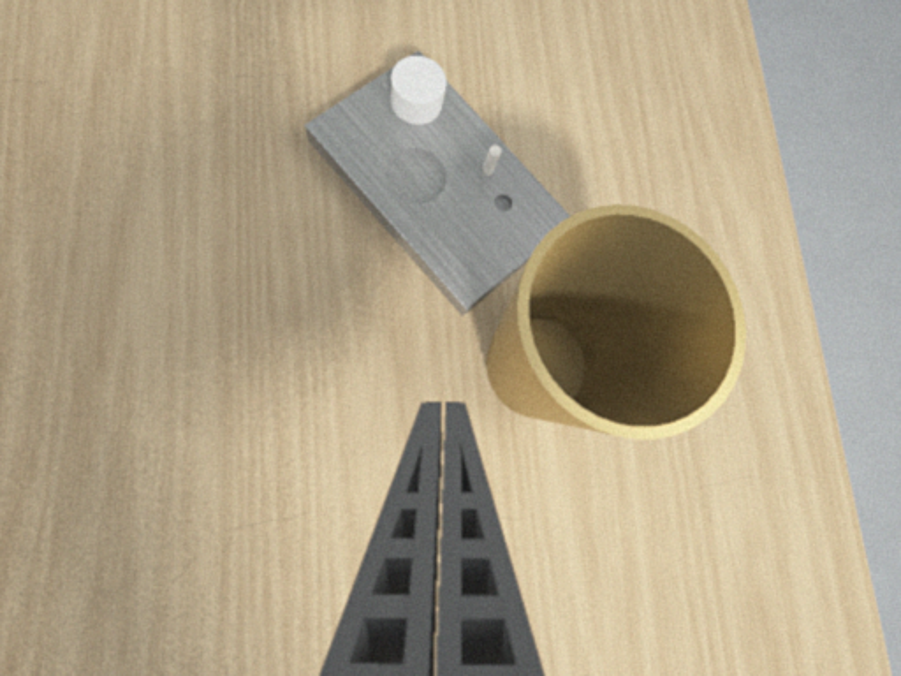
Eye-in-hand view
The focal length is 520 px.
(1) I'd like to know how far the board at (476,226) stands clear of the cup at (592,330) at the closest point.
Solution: About 1.3 cm
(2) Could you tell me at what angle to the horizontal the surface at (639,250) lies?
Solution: About 83°
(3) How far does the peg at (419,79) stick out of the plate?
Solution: About 1.4 cm
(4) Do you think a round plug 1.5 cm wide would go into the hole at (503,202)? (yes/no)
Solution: No
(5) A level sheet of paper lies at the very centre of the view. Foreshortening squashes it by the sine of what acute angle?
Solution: About 76°
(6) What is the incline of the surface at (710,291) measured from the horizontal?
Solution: About 83°
